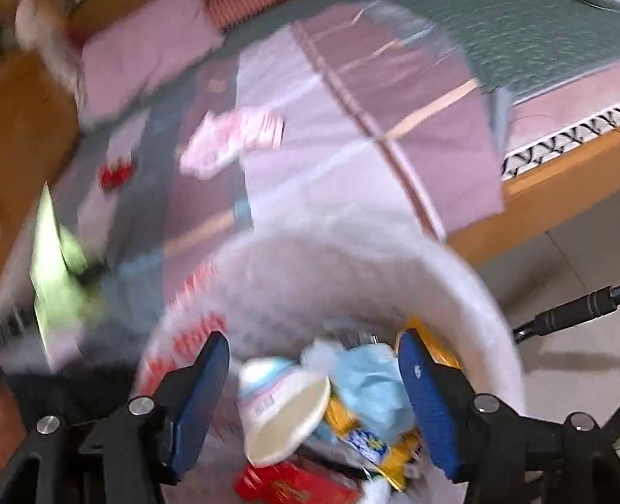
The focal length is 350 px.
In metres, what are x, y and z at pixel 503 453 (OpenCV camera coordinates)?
(0.044, 0.047, 0.061)

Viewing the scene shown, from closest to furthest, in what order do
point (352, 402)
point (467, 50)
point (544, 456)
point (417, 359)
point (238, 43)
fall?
point (544, 456) < point (417, 359) < point (352, 402) < point (467, 50) < point (238, 43)

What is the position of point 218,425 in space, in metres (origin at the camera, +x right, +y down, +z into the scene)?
(-0.085, 0.159, 0.282)

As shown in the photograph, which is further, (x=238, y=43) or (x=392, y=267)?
(x=238, y=43)

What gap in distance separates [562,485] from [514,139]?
0.32 m

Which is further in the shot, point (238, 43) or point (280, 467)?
point (238, 43)

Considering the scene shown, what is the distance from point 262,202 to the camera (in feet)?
1.17

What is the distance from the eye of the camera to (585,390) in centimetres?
39.0

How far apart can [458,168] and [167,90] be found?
0.83m

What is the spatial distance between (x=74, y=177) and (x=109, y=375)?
27.20 inches

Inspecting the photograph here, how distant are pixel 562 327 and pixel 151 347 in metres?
0.45

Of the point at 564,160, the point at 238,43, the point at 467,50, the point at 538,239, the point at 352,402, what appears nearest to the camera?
the point at 352,402

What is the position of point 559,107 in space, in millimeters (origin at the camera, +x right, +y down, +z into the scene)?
(270, -157, 281)

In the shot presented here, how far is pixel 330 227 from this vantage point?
21.3 cm

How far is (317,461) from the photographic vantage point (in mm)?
282

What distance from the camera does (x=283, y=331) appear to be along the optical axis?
32.7cm

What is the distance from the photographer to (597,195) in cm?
30.7

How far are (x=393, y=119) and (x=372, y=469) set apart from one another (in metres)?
0.35

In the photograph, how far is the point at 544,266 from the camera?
1.762ft

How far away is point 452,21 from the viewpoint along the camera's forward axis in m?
0.46

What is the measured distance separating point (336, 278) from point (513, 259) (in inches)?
18.39

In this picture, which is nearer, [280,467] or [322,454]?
[280,467]

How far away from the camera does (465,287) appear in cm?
14.8
